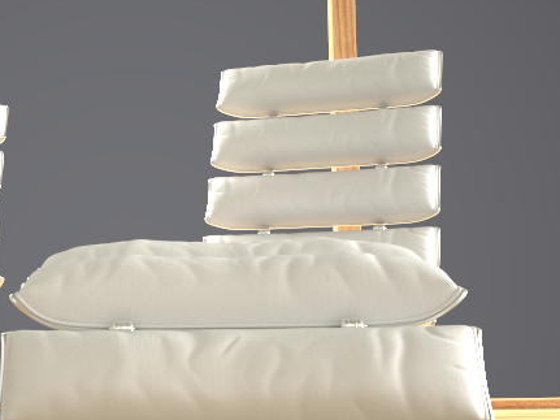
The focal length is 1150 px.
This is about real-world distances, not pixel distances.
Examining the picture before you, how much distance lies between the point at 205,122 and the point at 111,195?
409 mm

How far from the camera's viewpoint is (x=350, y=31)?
4033 mm

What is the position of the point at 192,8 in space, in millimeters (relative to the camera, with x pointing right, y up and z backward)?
(-299, 691, -3960)

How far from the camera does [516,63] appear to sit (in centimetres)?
416

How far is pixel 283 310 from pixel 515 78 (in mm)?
2885

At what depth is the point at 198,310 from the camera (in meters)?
1.43

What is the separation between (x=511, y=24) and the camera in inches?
164

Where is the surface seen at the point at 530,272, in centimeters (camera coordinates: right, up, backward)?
(85, -22, -409)

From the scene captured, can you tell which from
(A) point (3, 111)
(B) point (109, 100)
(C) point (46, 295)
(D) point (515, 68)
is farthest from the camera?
(D) point (515, 68)

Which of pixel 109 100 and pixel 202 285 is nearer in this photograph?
pixel 202 285

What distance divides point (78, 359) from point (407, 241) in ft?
4.81

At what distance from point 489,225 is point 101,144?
1357 mm

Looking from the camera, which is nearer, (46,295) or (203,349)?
(203,349)

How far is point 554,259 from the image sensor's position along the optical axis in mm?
4111

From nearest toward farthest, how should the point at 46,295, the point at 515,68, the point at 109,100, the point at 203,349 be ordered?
the point at 203,349
the point at 46,295
the point at 109,100
the point at 515,68

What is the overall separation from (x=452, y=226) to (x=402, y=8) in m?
0.78

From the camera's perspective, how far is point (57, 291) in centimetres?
142

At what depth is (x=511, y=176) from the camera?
162 inches

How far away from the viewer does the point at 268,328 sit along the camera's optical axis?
4.71 feet

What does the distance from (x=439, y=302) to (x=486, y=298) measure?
2657 mm

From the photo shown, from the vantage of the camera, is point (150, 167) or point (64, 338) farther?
point (150, 167)

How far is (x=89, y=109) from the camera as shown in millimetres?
3860

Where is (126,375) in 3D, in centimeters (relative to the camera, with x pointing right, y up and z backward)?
(-17, -19, -129)
